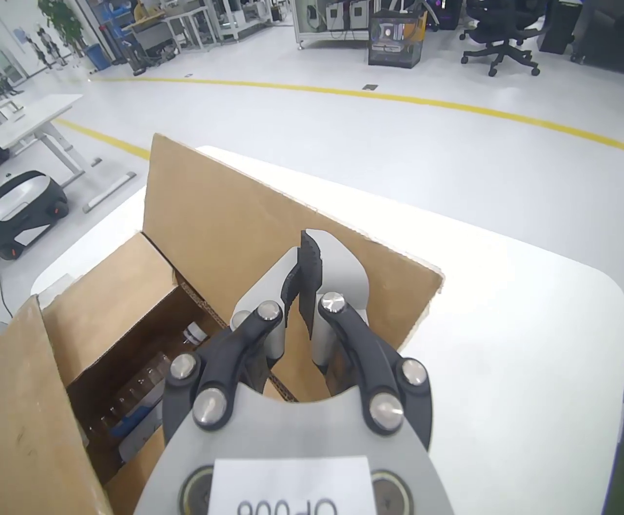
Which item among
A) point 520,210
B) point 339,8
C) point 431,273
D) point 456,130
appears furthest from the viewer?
point 339,8

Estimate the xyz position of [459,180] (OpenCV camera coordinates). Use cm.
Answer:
(90.7, -41.7, 125.9)

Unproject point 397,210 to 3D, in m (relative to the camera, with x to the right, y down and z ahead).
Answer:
(0.181, -0.079, 0.427)

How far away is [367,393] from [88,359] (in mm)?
254

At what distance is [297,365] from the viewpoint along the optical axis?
148 mm

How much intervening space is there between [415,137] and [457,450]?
1758 millimetres

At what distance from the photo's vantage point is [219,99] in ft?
8.108

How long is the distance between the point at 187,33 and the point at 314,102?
3.894 metres

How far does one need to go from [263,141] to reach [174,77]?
268.0cm

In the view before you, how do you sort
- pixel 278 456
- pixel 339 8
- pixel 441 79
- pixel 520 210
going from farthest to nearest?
pixel 339 8
pixel 441 79
pixel 520 210
pixel 278 456

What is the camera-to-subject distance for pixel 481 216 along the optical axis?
1113 mm

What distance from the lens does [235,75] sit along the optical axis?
9.163 feet

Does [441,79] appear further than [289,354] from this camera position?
Yes

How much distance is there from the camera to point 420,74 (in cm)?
202.8

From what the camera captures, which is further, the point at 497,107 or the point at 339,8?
the point at 339,8

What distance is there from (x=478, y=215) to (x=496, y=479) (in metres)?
1.222

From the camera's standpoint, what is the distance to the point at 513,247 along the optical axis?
0.343 m

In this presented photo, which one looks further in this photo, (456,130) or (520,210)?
(456,130)

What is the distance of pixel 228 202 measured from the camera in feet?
0.625

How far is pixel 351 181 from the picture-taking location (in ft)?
4.612

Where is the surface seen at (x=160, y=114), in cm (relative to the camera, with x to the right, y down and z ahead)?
(-155.5, -157.2, 254.1)

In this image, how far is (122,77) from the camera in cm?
388.9

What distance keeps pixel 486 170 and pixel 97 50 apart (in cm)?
664.5
